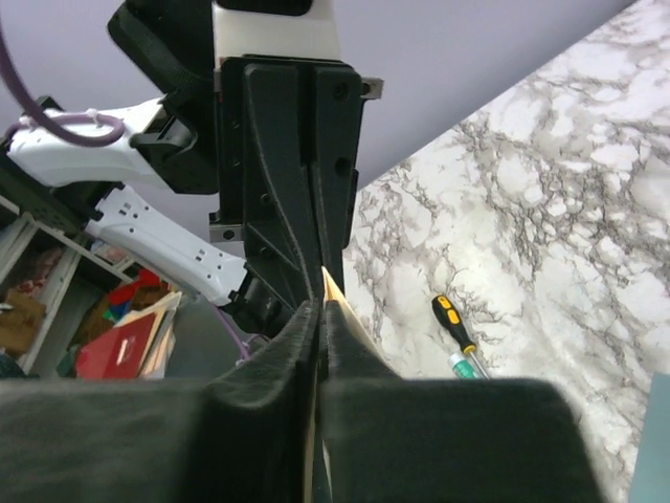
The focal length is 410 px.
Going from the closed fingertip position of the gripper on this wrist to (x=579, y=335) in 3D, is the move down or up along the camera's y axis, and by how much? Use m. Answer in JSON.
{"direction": "down", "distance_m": 0.064}

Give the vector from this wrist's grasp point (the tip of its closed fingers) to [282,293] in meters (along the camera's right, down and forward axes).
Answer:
(-0.021, 0.000, 0.050)

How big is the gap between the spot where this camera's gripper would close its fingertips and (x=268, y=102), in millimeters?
88

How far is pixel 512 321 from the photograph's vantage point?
1.534 ft

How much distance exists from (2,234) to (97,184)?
2.377 metres

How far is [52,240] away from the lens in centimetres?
258.4

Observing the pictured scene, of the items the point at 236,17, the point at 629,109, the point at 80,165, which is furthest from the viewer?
the point at 629,109

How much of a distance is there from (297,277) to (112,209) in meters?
0.390

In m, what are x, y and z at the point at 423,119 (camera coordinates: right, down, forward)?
(0.163, -0.257, 0.783)

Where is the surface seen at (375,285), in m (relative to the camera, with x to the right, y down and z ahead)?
(0.056, 0.047, 0.627)

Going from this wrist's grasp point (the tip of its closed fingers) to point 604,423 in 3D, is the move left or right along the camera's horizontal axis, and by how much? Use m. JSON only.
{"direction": "right", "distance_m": 0.243}

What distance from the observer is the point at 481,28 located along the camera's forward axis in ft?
2.277

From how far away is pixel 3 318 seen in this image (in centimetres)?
196.2

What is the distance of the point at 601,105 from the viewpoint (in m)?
0.575

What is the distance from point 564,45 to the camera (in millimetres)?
733

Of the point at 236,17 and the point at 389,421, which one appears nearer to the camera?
the point at 389,421

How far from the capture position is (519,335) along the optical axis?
1.484 ft

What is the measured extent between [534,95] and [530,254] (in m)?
0.318

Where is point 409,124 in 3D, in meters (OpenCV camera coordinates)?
(0.137, -0.249, 0.785)

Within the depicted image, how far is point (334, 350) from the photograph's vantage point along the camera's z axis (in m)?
0.095

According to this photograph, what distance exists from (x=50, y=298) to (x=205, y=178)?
8.056 feet

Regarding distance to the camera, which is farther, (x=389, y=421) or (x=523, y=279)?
(x=523, y=279)

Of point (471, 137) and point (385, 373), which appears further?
point (471, 137)

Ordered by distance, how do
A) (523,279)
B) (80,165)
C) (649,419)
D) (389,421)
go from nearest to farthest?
(389,421), (649,419), (80,165), (523,279)

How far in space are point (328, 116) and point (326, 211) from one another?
41mm

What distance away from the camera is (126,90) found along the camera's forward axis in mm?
663

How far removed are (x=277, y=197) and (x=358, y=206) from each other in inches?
23.75
